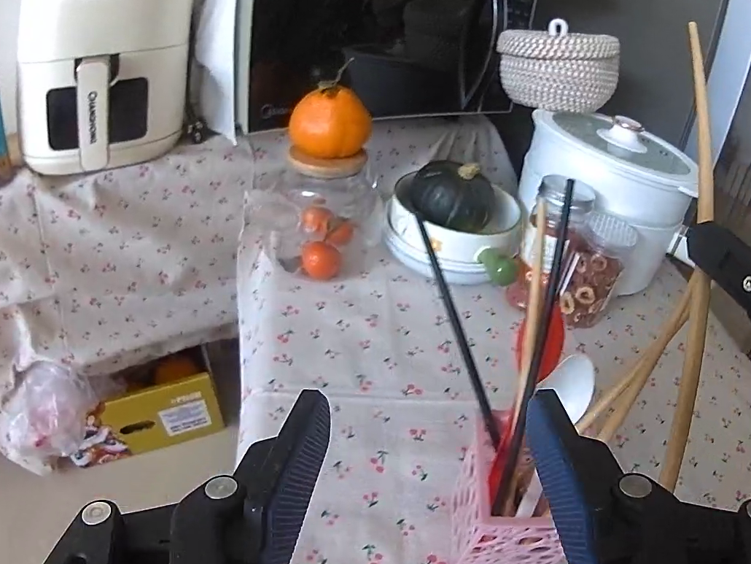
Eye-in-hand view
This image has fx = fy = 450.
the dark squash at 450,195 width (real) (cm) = 9.8
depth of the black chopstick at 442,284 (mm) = 484
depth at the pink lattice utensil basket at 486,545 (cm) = 22.4
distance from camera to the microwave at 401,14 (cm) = 49.8
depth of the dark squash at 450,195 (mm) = 476
